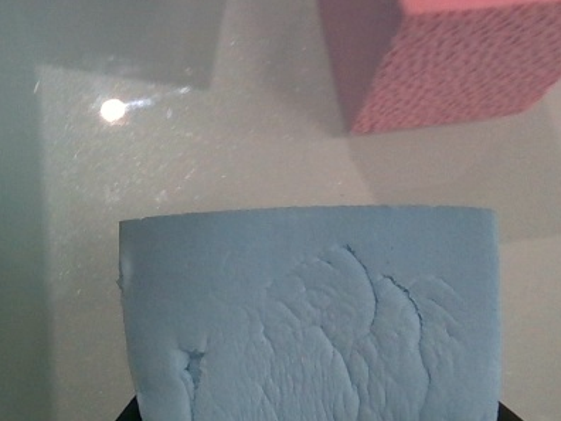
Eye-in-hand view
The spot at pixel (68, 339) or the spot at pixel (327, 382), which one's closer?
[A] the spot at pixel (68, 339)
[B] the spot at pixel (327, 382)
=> [B]
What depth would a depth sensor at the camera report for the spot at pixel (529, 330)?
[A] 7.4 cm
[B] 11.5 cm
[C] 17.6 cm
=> [C]
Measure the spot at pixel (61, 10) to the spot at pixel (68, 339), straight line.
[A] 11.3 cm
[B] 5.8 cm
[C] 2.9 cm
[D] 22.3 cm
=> [A]
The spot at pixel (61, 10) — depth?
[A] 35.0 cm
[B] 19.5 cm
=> [B]
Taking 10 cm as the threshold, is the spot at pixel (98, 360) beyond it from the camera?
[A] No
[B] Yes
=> [B]
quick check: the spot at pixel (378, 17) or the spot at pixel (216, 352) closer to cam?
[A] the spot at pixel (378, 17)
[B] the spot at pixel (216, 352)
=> [B]
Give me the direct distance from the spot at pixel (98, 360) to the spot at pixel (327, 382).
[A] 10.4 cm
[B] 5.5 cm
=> [A]
